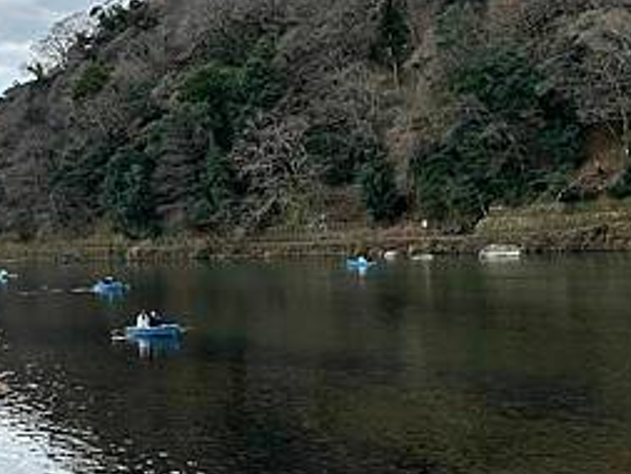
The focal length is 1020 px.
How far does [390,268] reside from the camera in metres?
65.2

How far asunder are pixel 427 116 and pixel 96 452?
58562 mm

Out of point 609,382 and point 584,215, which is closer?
point 609,382

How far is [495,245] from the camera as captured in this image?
223ft

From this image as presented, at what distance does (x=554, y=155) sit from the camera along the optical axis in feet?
228

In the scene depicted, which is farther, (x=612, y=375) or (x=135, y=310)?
(x=135, y=310)

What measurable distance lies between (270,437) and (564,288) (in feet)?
87.7

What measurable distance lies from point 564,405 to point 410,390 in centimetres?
402

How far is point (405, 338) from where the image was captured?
33836mm

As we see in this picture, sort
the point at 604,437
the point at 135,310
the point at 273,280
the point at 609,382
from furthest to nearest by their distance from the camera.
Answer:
the point at 273,280 > the point at 135,310 > the point at 609,382 > the point at 604,437

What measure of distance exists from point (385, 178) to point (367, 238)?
478 centimetres

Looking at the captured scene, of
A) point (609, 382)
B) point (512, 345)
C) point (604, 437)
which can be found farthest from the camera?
point (512, 345)

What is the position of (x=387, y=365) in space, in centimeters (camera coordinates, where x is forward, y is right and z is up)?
(2889, 195, -355)

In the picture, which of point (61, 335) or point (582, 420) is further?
point (61, 335)

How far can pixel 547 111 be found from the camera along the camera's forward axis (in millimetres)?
70701

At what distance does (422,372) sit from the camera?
2730cm

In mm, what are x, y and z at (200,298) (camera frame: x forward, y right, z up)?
(54529, -6170, -3264)

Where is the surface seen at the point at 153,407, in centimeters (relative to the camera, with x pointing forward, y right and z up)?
(2542, -406, -427)

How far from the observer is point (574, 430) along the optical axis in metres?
20.1

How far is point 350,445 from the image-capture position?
2002cm

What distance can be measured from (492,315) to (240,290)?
21.8 m

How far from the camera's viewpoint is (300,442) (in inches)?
808

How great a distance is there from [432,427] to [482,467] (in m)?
3.20
